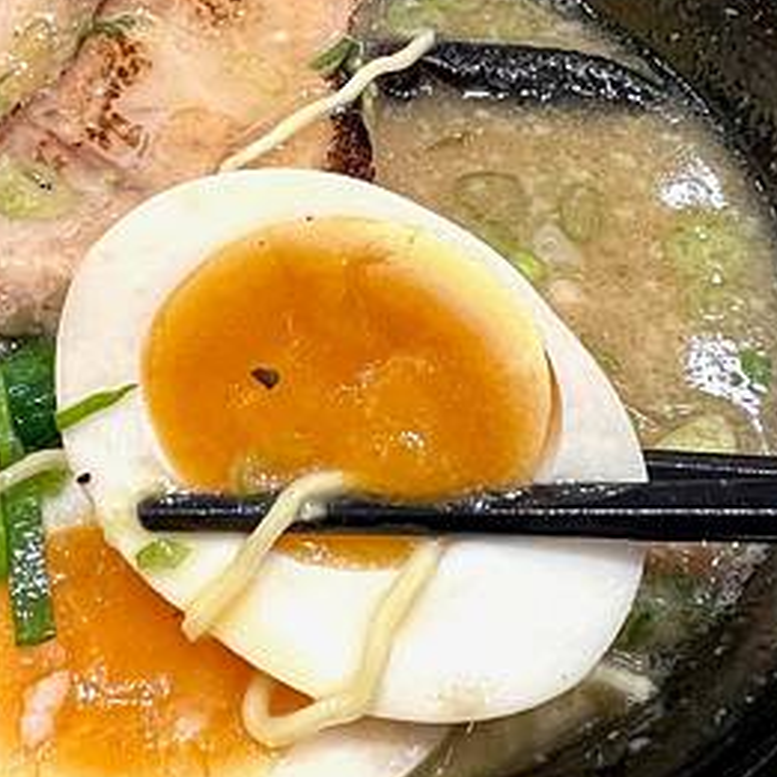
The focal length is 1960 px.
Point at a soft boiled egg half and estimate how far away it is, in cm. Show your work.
Location: (349, 397)
Edge pixels: (117, 224), (599, 659)
Size in pixels = √((599 − 117)² + (659 − 224)²) = 649 px
True size ≈ 5.8 cm
Distance from the camera = focal length × true size / size in pixels = 1960 × 5.8 / 649 = 17.5 cm
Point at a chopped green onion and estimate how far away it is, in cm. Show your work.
Location: (28, 567)
Edge pixels: (22, 483), (34, 644)
Size in pixels = √((34 − 22)² + (644 − 483)²) = 161 px
True size ≈ 1.4 cm
Distance from the camera = focal length × true size / size in pixels = 1960 × 1.4 / 161 = 17.0 cm
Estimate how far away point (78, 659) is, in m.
0.168
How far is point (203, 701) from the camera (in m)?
0.166
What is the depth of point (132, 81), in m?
0.205
